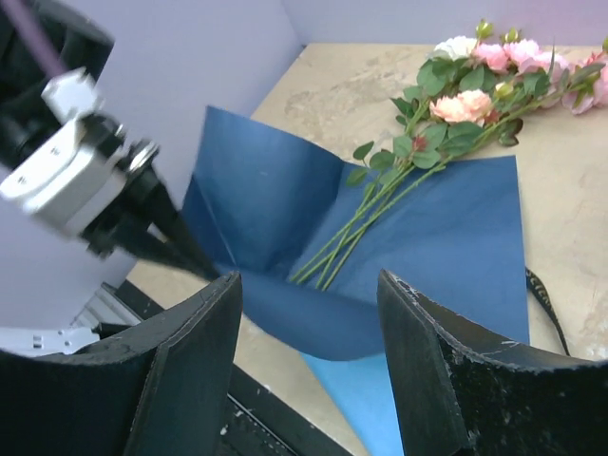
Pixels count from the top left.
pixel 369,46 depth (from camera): 81.9 cm.
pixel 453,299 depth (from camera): 47.1 cm.
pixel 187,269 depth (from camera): 30.6 cm.
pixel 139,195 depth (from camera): 24.6 cm.
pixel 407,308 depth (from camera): 10.2 cm.
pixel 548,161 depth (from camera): 51.7 cm.
